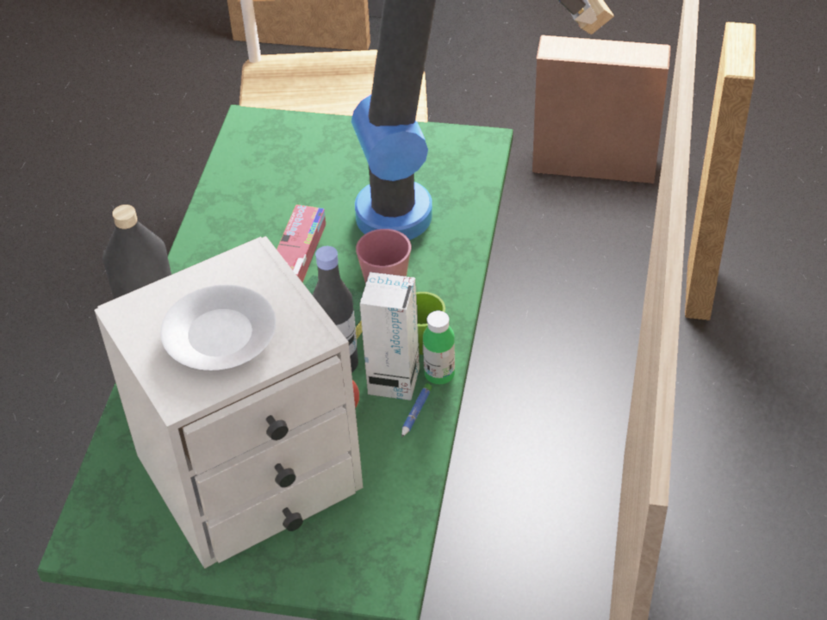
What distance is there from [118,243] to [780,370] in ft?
6.121

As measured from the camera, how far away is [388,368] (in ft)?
6.511

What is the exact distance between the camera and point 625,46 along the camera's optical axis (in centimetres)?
346.8

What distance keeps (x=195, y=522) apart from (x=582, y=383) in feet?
5.287

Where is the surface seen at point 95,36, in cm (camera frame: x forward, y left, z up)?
(422.6, 97.5, 83.7)

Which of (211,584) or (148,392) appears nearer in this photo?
(148,392)

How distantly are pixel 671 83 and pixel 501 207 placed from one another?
0.722m

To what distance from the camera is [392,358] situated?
77.40 inches

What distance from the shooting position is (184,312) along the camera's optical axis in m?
1.728

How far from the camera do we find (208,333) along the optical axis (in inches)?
67.38

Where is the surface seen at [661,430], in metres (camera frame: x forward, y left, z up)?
(1.553, -0.279, -0.135)

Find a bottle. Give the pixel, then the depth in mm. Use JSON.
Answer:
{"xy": [438, 349], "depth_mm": 1989}

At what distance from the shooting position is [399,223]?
2235mm

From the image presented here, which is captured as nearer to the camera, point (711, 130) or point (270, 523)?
point (270, 523)

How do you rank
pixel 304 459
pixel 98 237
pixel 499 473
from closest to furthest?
pixel 304 459 → pixel 499 473 → pixel 98 237

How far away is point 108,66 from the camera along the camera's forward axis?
4120 millimetres

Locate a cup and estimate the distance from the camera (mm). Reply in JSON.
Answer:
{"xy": [383, 253], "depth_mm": 2175}

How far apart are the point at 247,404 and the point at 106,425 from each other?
1.443 ft

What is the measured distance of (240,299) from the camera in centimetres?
174.0
